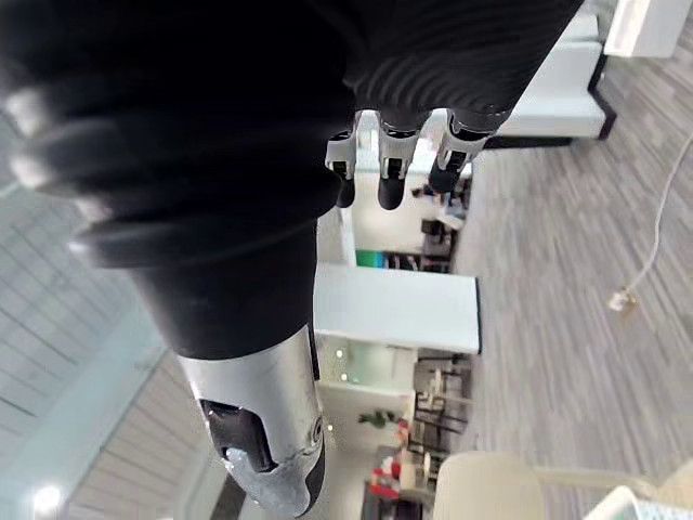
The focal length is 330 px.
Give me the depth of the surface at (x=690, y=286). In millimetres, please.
It's roughly 861 millimetres from the lens.
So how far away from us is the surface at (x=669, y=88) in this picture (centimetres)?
It's about 92.3 centimetres away.
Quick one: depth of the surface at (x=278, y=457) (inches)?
I'd estimate 2.8 inches.
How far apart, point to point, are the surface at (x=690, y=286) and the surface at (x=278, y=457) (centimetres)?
That's roughly 124.9 centimetres.
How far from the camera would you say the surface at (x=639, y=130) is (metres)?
Estimated at 1.059 metres.
